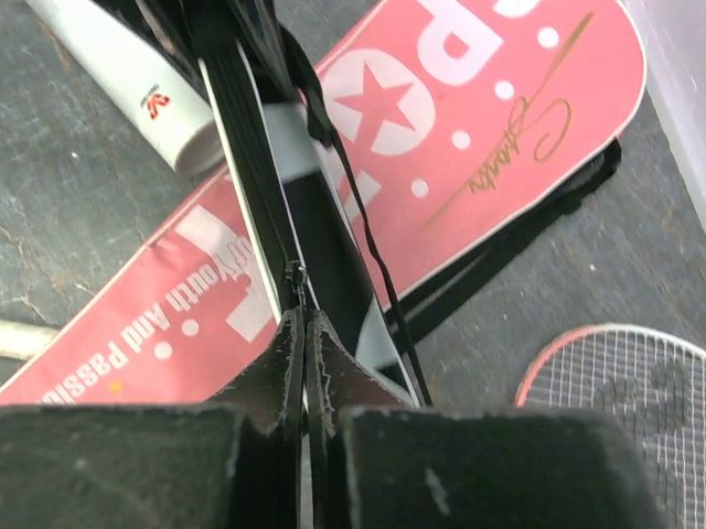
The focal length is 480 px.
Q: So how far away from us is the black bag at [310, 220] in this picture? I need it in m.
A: 0.179 m
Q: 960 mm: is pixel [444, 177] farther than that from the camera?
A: no
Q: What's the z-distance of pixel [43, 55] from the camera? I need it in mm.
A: 386 mm
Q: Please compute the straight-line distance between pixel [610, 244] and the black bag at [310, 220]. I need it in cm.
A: 36.6 cm
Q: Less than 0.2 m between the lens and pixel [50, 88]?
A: no
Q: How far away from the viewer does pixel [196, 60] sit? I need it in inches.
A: 5.9 in
